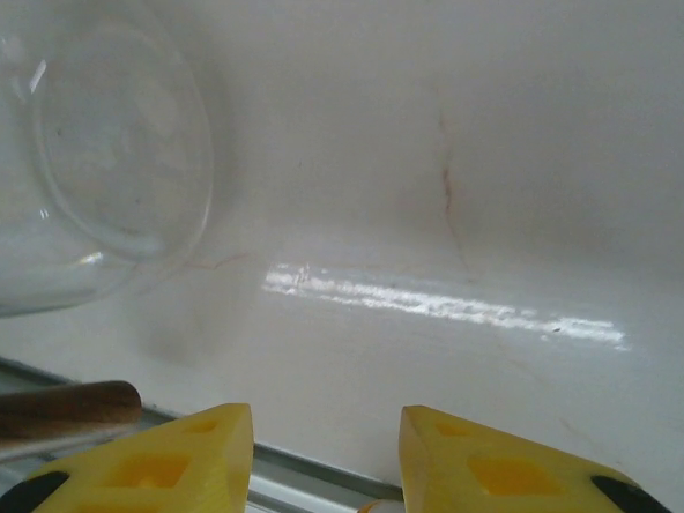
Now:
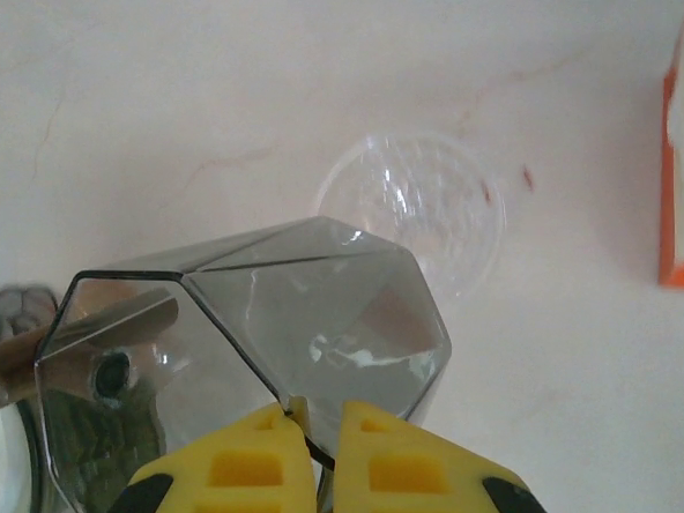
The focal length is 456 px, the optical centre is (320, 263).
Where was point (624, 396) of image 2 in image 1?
out of view
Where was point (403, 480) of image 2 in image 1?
on the gripper
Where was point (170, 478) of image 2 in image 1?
on the gripper
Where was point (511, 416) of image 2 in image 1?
out of view
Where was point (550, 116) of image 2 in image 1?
out of view
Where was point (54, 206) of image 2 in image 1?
out of view
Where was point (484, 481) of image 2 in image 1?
on the gripper
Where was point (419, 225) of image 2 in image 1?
out of view
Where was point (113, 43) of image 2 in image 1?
out of view
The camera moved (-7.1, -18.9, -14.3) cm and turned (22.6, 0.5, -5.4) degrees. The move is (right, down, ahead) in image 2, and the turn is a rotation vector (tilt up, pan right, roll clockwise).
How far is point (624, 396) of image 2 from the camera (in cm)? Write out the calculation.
Same point in image 1: out of view, so can't triangulate
Depth by eye ≈ 26.5 cm
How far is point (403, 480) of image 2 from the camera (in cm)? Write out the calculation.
Same point in image 1: it moves with the camera, so can't triangulate
Depth by eye ≈ 7.2 cm
